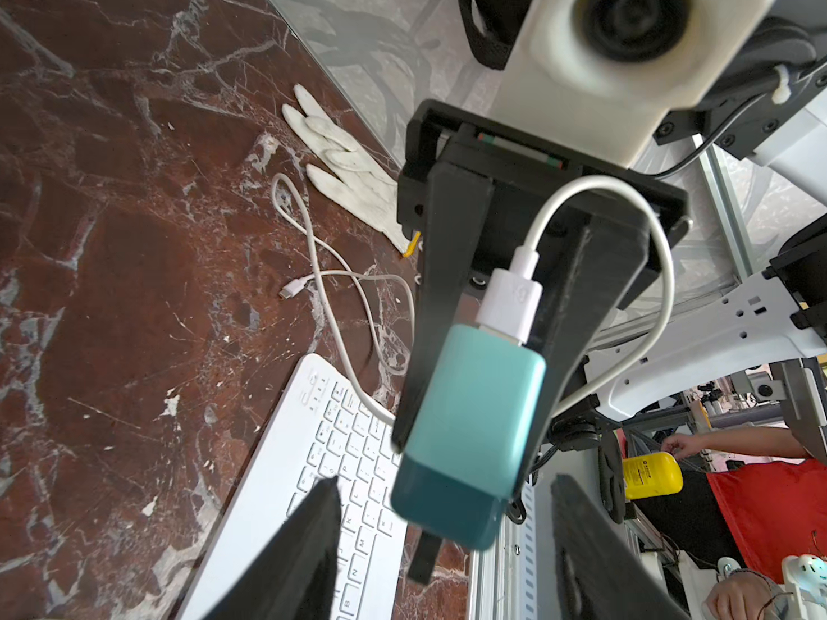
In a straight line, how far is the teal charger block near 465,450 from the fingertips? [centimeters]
The distance separating the teal charger block near 465,450 from the fingertips is 1.7 cm.

